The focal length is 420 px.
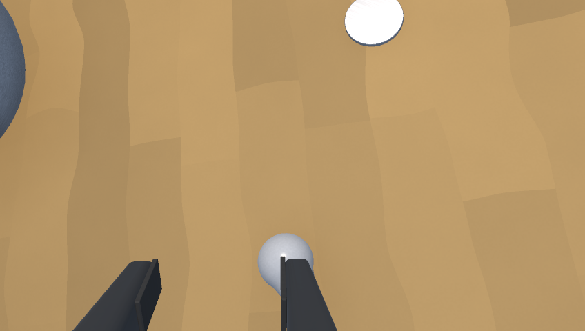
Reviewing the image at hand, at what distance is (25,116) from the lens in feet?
0.717

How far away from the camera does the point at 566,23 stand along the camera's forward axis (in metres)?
0.165

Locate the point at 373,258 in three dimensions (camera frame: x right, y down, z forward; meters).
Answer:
(0.031, 0.035, 0.161)

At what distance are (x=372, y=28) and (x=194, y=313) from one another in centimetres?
14.0

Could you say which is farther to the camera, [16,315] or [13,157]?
[13,157]

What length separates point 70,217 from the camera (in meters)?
0.197

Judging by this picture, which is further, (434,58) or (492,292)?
(434,58)

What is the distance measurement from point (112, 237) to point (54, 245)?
3.0 cm

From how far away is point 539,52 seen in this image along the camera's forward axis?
0.165 m

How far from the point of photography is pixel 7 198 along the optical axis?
20.9 cm

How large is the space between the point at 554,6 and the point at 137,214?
193mm

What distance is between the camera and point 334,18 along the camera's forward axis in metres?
0.190

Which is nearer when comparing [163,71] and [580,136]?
[580,136]

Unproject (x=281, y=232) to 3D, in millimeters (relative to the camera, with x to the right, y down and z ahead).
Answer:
(-5, 27, 172)

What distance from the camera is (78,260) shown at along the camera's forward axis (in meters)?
0.191

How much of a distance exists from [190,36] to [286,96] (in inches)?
2.39

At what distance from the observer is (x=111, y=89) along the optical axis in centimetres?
21.0
